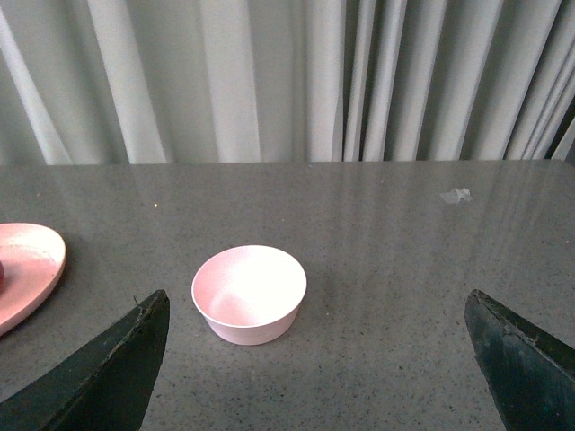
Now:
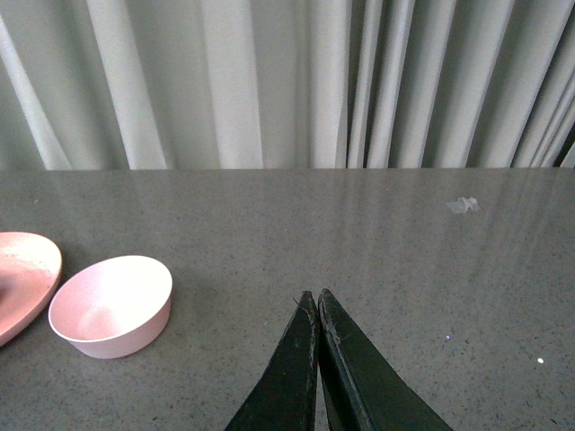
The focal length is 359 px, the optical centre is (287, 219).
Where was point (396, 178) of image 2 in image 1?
[391, 170]
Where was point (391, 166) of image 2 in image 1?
[386, 159]
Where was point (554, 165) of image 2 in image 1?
[546, 156]
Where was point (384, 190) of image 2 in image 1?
[379, 183]
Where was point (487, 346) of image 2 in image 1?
hidden
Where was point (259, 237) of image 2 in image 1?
[257, 227]
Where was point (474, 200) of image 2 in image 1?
[467, 191]
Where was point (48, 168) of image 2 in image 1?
[49, 163]
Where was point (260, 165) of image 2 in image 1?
[258, 159]
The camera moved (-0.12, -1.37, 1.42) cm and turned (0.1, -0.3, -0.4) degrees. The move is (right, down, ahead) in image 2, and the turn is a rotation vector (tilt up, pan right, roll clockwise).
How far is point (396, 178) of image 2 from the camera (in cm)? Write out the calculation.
Match in image 1: (391, 170)
Lens distortion: small
Corrected for the turn = (391, 170) rotated by (-0.1, 0.3, 0.4) degrees = (393, 171)
Parallax in y = 171 − 178 = -7 px, too small to triangulate
Depth by eye ≈ 71.0 cm
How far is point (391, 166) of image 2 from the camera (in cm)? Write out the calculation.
Match in image 1: (386, 159)
Lens distortion: small
Corrected for the turn = (386, 159) rotated by (-0.1, 0.3, 0.4) degrees = (388, 160)
Parallax in y = 160 − 166 = -6 px, too small to triangulate
Depth by eye ≈ 74.2 cm
